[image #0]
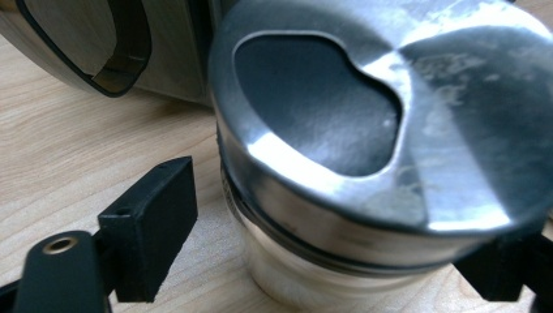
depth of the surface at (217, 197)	139 mm.
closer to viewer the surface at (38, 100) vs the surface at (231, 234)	The surface at (231, 234).
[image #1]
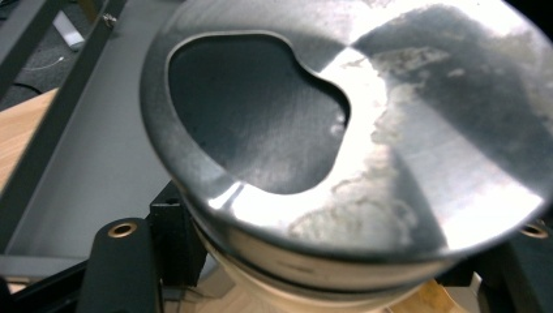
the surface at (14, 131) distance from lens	335 mm.
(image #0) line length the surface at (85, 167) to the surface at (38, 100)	57 mm.
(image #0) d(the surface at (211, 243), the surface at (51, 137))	104 mm.
